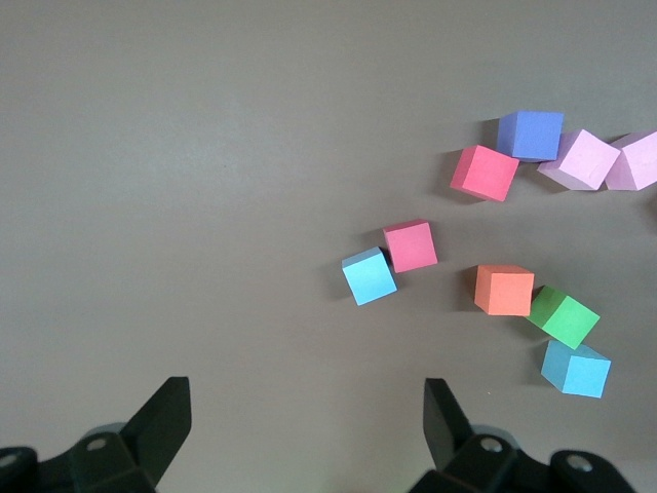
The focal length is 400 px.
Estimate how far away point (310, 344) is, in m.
0.641
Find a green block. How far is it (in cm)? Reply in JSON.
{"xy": [557, 313], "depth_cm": 56.6}
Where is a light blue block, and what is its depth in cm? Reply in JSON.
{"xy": [365, 269], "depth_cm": 55.9}
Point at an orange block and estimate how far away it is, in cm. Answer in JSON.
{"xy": [503, 292], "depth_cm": 56.2}
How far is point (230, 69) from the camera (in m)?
0.575
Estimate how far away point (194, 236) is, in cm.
61.5
